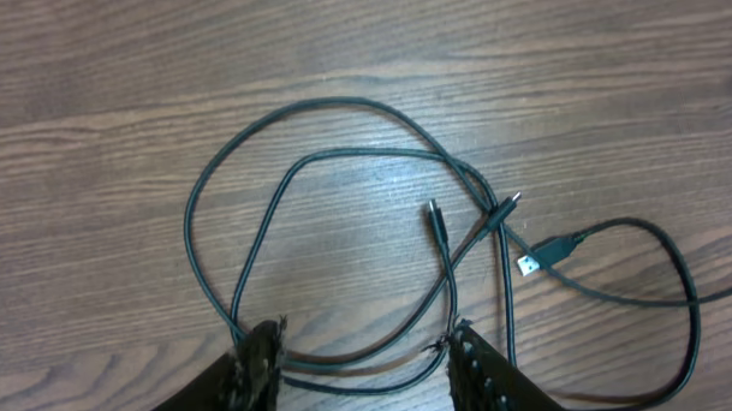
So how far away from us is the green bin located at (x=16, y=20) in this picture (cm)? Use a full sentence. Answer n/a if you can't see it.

n/a

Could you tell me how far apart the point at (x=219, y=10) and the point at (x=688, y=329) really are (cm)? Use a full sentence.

The point at (x=219, y=10) and the point at (x=688, y=329) sit about 40.8 centimeters from each other.

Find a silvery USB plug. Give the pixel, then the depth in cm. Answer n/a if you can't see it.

(x=531, y=263), 27.3 centimeters

